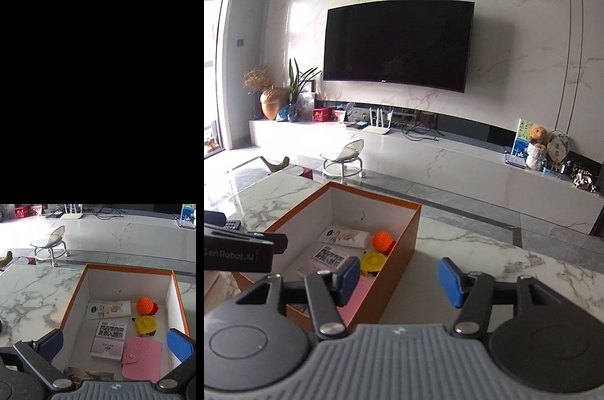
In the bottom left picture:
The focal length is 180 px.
Assess if the white marble counter near (26, 293) is at a larger distance from the camera than the white tube near (108, 310).
a. No
b. Yes
-> b.
What depth would a depth sensor at the camera report for the open box near (132, 268)?
a. 42.1 cm
b. 70.6 cm
-> a.
When you look at this photo, can you tell me which of the two, the pink snap wallet near (141, 358) or the yellow tape measure near (145, 325), is positioned farther away from the camera that took it?
a. the pink snap wallet
b. the yellow tape measure
-> b.
How far is the white tube near (108, 310) from the yellow tape measure near (145, 325)?
a. 10.1 cm
b. 16.5 cm
-> a.
From where this photo was taken, how far away is the orange crocheted ball near (145, 305)?
a. 283.6 cm
b. 42.4 cm
c. 79.9 cm
d. 150.5 cm
-> b.
Which one is more in the foreground, the point at (175, 245) or the picture card near (91, 374)?
a. the picture card near (91, 374)
b. the point at (175, 245)
-> a.
